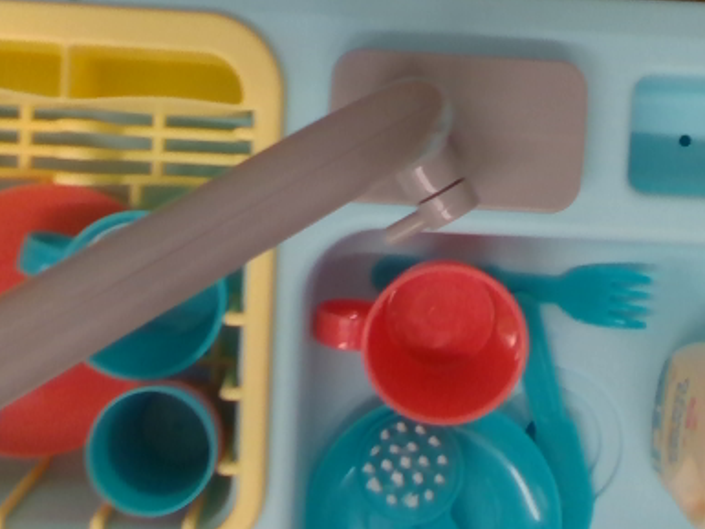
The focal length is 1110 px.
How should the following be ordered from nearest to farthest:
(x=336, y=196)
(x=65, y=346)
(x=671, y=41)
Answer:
(x=65, y=346)
(x=336, y=196)
(x=671, y=41)

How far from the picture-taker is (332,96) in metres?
0.362

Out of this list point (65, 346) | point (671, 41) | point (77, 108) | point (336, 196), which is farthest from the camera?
point (77, 108)

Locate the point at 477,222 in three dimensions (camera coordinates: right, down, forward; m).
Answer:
(0.041, -0.014, 0.370)

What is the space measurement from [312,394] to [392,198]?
0.106 metres

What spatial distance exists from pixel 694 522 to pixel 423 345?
0.116 metres

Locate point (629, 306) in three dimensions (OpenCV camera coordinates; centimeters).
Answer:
(10.7, 1.6, 43.1)

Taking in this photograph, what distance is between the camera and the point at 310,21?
36.8 cm

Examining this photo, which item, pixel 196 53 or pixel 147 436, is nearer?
pixel 196 53

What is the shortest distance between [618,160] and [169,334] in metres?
0.165

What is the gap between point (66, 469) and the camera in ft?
1.353

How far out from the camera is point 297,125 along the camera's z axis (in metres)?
0.378

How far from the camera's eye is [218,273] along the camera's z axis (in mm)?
214

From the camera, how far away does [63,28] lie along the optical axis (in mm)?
371

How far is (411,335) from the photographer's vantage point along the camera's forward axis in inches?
17.11

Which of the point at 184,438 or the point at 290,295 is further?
the point at 184,438

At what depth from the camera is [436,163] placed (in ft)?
1.047

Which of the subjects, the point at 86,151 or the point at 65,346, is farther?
the point at 86,151

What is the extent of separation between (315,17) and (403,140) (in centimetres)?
14.4

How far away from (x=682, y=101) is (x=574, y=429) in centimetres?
13.4

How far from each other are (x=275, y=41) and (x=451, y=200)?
0.303ft

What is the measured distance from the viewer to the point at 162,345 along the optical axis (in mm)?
392

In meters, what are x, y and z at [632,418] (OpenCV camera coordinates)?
(0.111, 0.061, 0.443)
